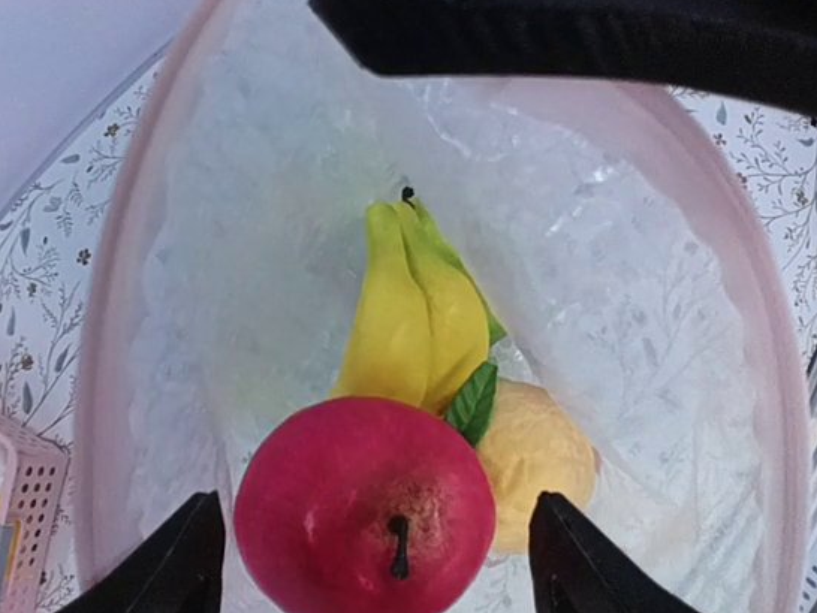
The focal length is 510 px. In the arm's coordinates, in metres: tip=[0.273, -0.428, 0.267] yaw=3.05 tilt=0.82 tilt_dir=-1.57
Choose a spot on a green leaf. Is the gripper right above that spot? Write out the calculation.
Green leaf: at (472, 410)
Going straight down, the gripper lands at: (387, 507)
Gap right in the image ≈ 0.027 m
Gap up in the image ≈ 0.029 m
Image right, in the arm's axes = (cos(yaw), sin(yaw)) = (cos(3.05), sin(3.05)) = (-0.996, 0.091)
Image up, in the arm's axes = (-sin(yaw), cos(yaw)) = (-0.091, -0.996)
Move = gap right * image right + gap up * image up = 0.027 * (-0.996, 0.091) + 0.029 * (-0.091, -0.996) = (-0.030, -0.026) m
Target = tip + move = (0.273, -0.428) + (-0.030, -0.026) = (0.243, -0.454) m
Length of the move = sqrt((-0.030)^2 + (-0.026)^2) = 0.040 m
Lined up (within 0.02 m)? 0.040 >= 0.02, so no
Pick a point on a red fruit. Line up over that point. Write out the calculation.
Red fruit: at (365, 512)
Going straight down, the gripper lands at: (387, 507)
Gap right in the image ≈ -0.005 m
Gap up in the image ≈ -0.001 m
Image right, in the arm's axes = (cos(yaw), sin(yaw)) = (cos(3.05), sin(3.05)) = (-0.996, 0.091)
Image up, in the arm's axes = (-sin(yaw), cos(yaw)) = (-0.091, -0.996)
Move = gap right * image right + gap up * image up = -0.005 * (-0.996, 0.091) + (-0.001) * (-0.091, -0.996) = (0.005, 0.001) m
Target = tip + move = (0.273, -0.428) + (0.005, 0.001) = (0.278, -0.427) m
Length of the move = sqrt(0.005^2 + 0.001^2) = 0.005 m
Already lined up (within 0.02 m)? 0.005 < 0.02, so yes
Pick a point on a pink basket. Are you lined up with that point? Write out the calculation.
Pink basket: at (12, 582)
Going straight down, the gripper lands at: (387, 507)
Gap right in the image ≈ -0.326 m
Gap up in the image ≈ -0.125 m
Image right, in the arm's axes = (cos(yaw), sin(yaw)) = (cos(3.05), sin(3.05)) = (-0.996, 0.091)
Image up, in the arm's axes = (-sin(yaw), cos(yaw)) = (-0.091, -0.996)
Move = gap right * image right + gap up * image up = -0.326 * (-0.996, 0.091) + (-0.125) * (-0.091, -0.996) = (0.336, 0.095) m
Target = tip + move = (0.273, -0.428) + (0.336, 0.095) = (0.609, -0.333) m
Length of the move = sqrt(0.336^2 + 0.095^2) = 0.349 m
Lined up (within 0.02 m)? 0.349 >= 0.02, so no
